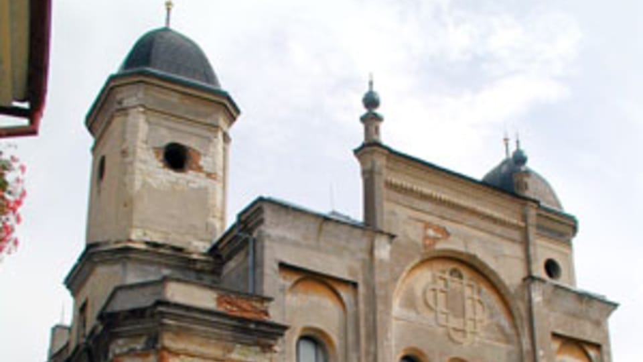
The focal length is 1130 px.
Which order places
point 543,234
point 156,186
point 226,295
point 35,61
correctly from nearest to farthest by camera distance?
point 35,61
point 226,295
point 156,186
point 543,234

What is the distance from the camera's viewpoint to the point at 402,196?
25.7 m

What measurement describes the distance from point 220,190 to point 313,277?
437 centimetres

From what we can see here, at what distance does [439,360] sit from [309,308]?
3516 millimetres

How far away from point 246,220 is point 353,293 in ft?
9.09

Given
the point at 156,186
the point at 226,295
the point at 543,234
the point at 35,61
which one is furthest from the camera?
the point at 543,234

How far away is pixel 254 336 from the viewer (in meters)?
21.5

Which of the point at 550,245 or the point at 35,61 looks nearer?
the point at 35,61

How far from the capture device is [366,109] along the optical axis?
26344 mm

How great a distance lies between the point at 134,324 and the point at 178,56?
8.82 m

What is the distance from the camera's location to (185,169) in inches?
1033

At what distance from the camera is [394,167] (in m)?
25.8

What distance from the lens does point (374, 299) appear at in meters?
23.9

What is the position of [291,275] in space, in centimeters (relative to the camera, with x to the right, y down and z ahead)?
(-61, 193, 2311)

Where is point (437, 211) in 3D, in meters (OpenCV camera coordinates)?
(2.70, 0.71, 26.19)

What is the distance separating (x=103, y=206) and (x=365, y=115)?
6444mm

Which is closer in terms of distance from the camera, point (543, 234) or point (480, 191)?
point (480, 191)

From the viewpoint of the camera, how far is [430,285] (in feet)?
83.9

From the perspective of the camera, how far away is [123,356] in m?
20.9

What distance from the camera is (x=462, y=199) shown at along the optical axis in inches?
1052

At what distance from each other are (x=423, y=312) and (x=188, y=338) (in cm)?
630

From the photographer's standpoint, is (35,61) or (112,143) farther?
(112,143)

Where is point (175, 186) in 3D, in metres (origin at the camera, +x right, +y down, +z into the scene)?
(-3.35, 0.13, 25.89)
